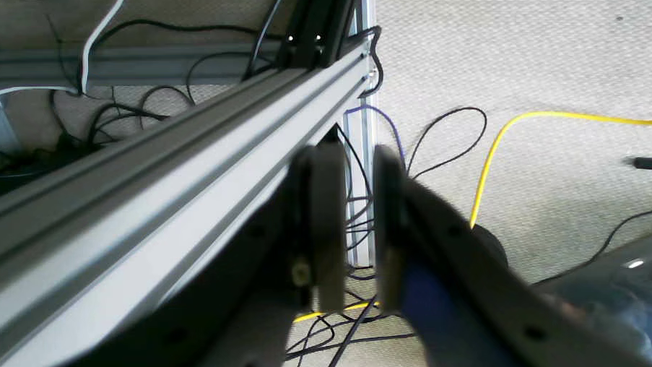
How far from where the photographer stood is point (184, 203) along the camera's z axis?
0.195m

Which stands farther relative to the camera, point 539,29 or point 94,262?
point 539,29

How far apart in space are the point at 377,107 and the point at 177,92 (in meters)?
0.361

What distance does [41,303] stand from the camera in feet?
0.435

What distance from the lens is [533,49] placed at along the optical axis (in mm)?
553

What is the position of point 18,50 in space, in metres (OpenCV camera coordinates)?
(-0.581, -0.251, 0.798)

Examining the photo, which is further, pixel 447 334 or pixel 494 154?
pixel 494 154

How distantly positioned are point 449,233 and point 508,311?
2.3 centimetres

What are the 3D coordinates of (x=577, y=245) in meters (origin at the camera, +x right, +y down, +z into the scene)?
(0.448, 0.110, 0.668)

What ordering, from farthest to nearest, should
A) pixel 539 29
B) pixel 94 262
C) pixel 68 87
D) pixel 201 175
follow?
pixel 68 87 → pixel 539 29 → pixel 201 175 → pixel 94 262

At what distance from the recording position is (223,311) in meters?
0.065

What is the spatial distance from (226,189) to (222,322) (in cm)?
16.7

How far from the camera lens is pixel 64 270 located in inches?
5.53

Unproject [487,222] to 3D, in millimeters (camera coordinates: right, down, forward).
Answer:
(294, 70, 695)

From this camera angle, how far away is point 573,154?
0.602 meters

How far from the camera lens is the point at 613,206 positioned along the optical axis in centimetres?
62.0

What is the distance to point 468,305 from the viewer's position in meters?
0.064

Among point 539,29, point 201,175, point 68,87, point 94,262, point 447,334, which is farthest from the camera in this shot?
point 68,87

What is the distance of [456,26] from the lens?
22.44 inches

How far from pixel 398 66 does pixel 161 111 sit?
0.444m

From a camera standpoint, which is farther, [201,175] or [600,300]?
[600,300]
